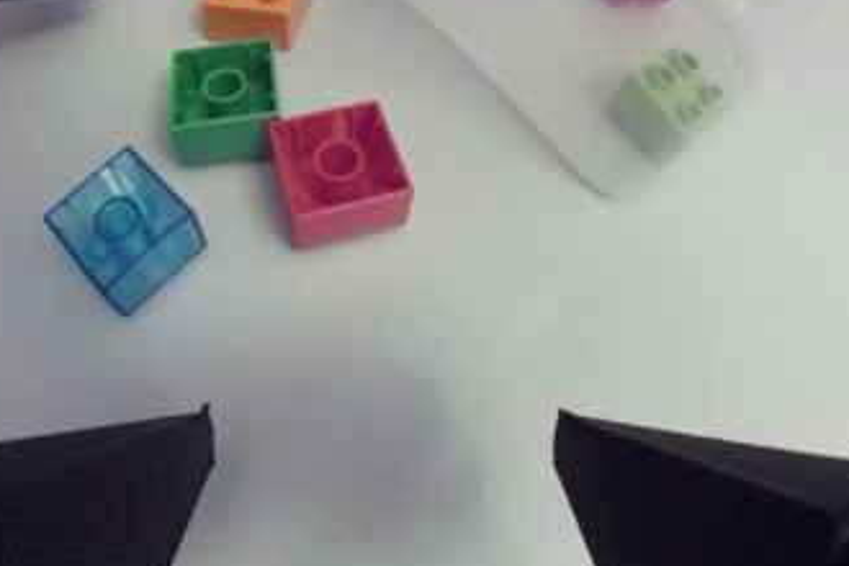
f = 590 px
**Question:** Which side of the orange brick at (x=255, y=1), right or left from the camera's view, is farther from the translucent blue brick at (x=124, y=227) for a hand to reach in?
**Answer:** Right

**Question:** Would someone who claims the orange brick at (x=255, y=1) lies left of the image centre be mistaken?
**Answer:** No

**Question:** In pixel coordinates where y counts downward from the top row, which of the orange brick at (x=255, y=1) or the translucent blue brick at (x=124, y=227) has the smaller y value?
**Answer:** The orange brick

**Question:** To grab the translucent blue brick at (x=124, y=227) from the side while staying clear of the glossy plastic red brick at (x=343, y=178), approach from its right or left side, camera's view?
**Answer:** Left

